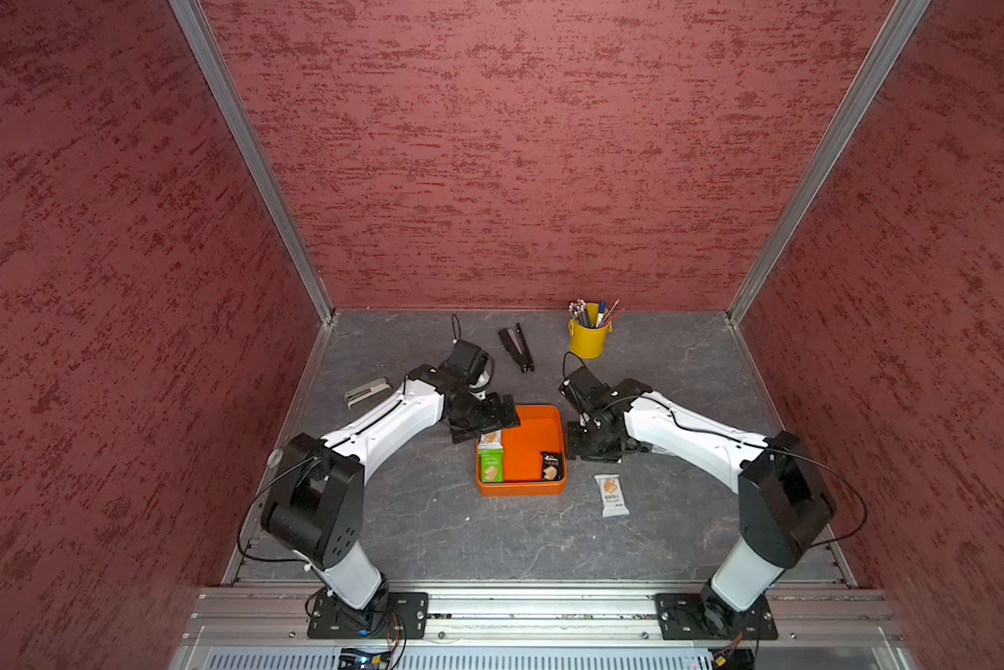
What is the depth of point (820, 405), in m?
0.93
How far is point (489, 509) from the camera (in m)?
0.88
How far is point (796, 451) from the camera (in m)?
0.48
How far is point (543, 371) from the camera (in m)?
1.10
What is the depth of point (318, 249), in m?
1.11
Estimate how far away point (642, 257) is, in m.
1.12
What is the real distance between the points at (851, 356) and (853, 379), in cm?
4.6
